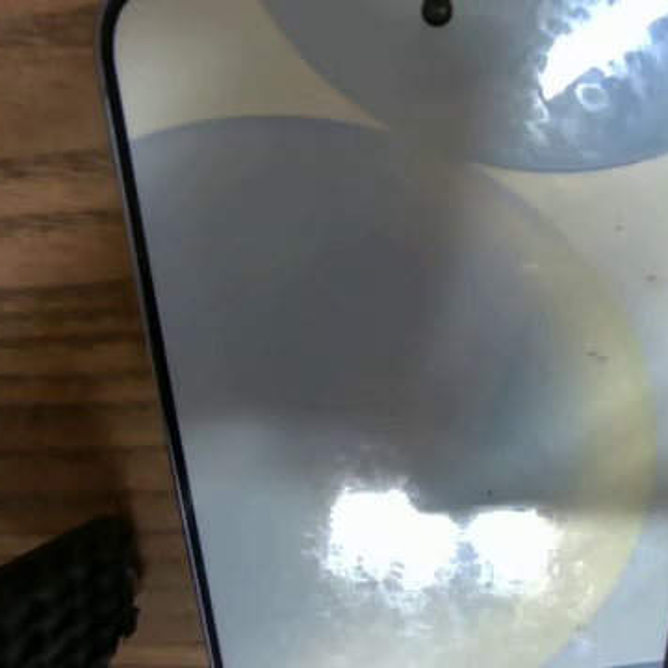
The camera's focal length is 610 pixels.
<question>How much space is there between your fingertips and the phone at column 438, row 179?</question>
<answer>About 5.7 cm.</answer>
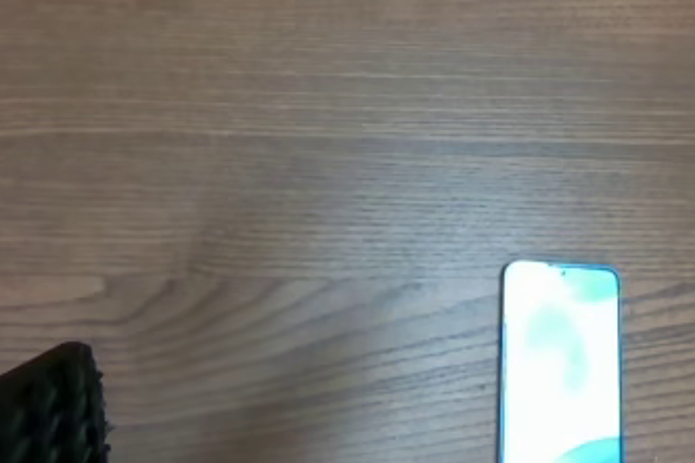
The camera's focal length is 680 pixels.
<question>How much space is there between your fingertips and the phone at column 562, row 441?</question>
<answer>About 35.1 cm.</answer>
